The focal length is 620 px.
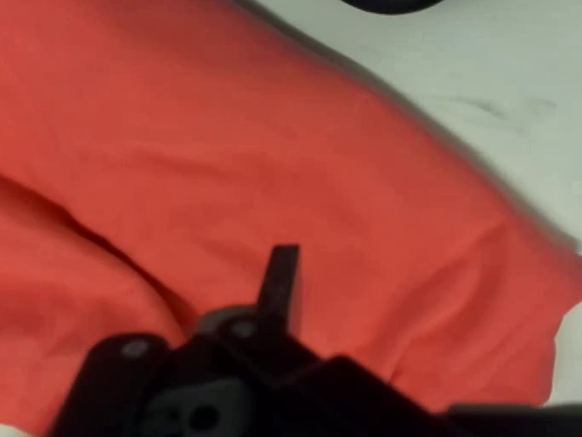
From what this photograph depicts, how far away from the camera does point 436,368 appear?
282mm

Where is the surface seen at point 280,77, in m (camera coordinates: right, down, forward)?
(-0.004, -0.054, 0.240)

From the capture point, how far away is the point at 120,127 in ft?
0.816

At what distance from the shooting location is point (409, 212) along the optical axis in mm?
261

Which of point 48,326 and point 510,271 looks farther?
point 48,326

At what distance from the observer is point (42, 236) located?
0.873 feet

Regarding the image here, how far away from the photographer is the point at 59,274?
0.275 metres

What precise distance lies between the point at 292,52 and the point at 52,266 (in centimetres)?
13.5

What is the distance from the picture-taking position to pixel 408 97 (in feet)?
0.836

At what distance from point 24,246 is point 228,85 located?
0.361 ft

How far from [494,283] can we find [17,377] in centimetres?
22.1

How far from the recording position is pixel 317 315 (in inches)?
11.02

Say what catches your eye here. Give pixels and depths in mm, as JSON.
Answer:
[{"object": "shirt", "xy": [179, 111], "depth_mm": 244}]

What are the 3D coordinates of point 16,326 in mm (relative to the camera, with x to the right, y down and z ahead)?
(-117, 46, 282)

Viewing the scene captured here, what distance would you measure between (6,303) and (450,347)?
19.4 cm

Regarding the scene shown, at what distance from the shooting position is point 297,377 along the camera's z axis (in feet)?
0.314

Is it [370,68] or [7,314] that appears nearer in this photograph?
[370,68]

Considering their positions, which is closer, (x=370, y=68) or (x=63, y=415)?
(x=63, y=415)
